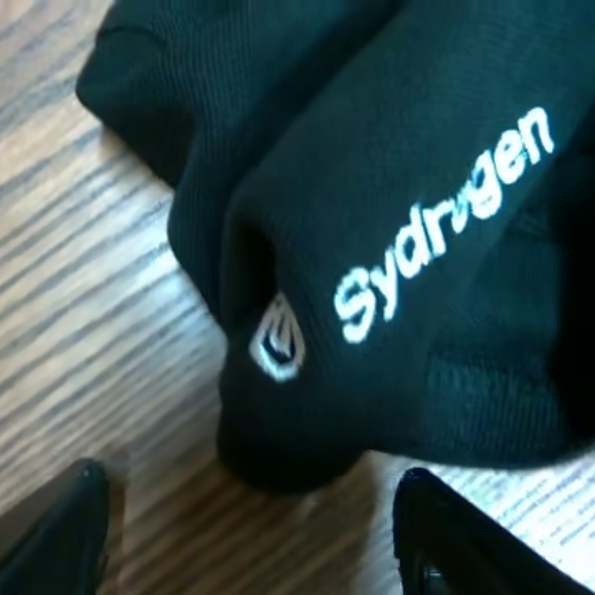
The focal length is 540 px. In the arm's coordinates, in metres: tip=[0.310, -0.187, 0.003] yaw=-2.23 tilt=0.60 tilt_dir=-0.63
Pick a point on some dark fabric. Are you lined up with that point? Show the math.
Dark fabric: at (473, 174)
Spot straight below the gripper: (252, 477)
Gap right in the image ≈ 0.032 m
Gap up in the image ≈ 0.047 m
Image right, in the arm's axes = (cos(yaw), sin(yaw)) = (cos(-2.23), sin(-2.23)) = (-0.612, -0.790)
Image up, in the arm's axes = (-sin(yaw), cos(yaw)) = (0.790, -0.612)
Move = gap right × image right + gap up × image up = 0.032 × (-0.612, -0.790) + 0.047 × (0.790, -0.612) = (0.018, -0.054) m
Target = tip + move = (0.310, -0.187) + (0.018, -0.054) = (0.328, -0.241) m
Length of the move = √(0.018² + (-0.054)²) = 0.057 m
Lined up (within 0.02 m)? 0.057 ≥ 0.02, so no
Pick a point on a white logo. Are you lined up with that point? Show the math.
White logo: at (278, 346)
Spot straight below the gripper: (252, 477)
Gap right in the image ≈ 0.004 m
Gap up in the image ≈ 0.024 m
Image right, in the arm's axes = (cos(yaw), sin(yaw)) = (cos(-2.23), sin(-2.23)) = (-0.612, -0.790)
Image up, in the arm's axes = (-sin(yaw), cos(yaw)) = (0.790, -0.612)
Move = gap right × image right + gap up × image up = 0.004 × (-0.612, -0.790) + 0.024 × (0.790, -0.612) = (0.017, -0.018) m
Target = tip + move = (0.310, -0.187) + (0.017, -0.018) = (0.327, -0.205) m
Length of the move = √(0.017² + (-0.018)²) = 0.025 m
Lined up (within 0.02 m)? 0.025 ≥ 0.02, so no
